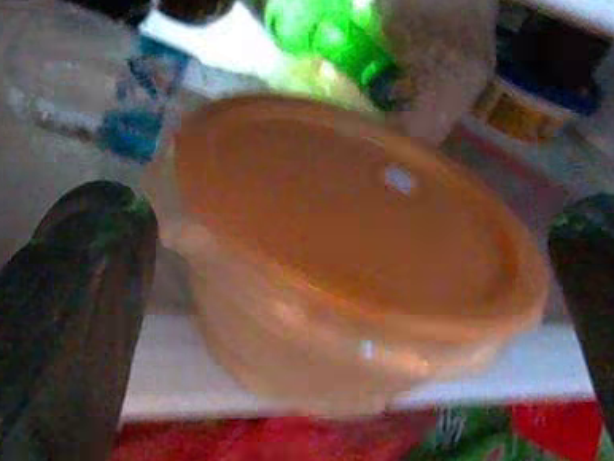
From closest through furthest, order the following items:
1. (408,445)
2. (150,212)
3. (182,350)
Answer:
(150,212)
(182,350)
(408,445)

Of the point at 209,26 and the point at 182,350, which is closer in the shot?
the point at 182,350

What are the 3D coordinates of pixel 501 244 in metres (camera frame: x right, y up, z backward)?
(0.070, -0.005, -0.230)

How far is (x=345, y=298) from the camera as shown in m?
0.175

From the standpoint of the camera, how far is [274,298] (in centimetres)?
17.8

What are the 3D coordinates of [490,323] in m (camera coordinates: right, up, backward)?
(0.054, -0.027, -0.190)

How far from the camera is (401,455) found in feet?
1.178

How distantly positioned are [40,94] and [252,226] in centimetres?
13.1

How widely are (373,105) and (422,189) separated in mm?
187

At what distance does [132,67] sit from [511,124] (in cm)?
28.4

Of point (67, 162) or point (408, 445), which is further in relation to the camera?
point (408, 445)

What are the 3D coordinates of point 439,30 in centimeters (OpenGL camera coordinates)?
(8.9, 13.1, -41.9)

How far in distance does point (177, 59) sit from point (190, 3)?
0.128 m

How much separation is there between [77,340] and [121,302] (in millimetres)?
15

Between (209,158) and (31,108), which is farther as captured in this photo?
(31,108)

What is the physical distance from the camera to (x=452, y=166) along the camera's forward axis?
0.259 meters

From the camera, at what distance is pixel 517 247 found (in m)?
0.231

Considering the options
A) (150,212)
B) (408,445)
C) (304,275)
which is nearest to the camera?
(150,212)

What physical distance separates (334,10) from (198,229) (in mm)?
293

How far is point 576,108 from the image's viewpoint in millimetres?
449

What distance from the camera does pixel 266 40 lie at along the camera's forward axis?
436mm

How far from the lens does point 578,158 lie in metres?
0.492

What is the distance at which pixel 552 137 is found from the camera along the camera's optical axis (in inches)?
18.76
